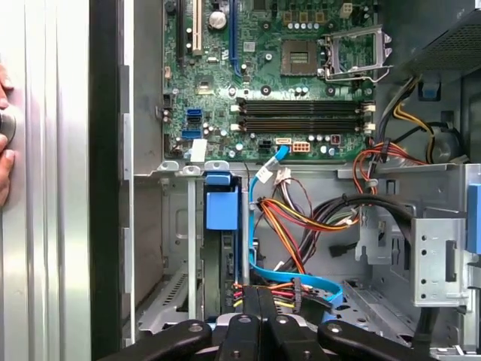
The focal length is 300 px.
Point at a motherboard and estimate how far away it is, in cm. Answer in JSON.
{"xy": [252, 86], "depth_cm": 34.7}
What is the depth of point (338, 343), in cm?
10.0
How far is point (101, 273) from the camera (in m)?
0.193
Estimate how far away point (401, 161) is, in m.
0.306
